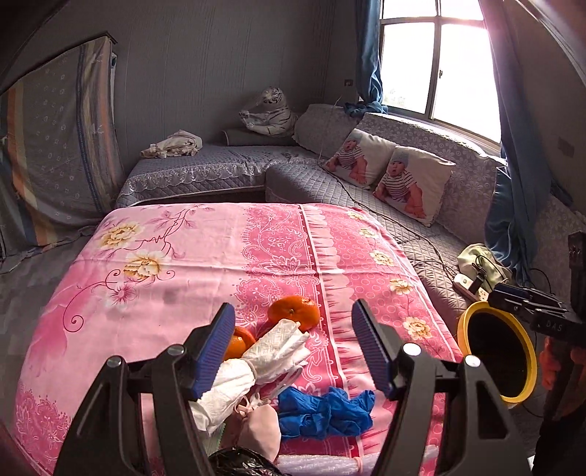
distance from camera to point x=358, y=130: 1.38 metres.
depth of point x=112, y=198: 1.36 metres.
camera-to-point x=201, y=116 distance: 1.78 metres.
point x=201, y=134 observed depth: 1.88 metres.
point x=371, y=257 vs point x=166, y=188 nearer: Point x=371, y=257.
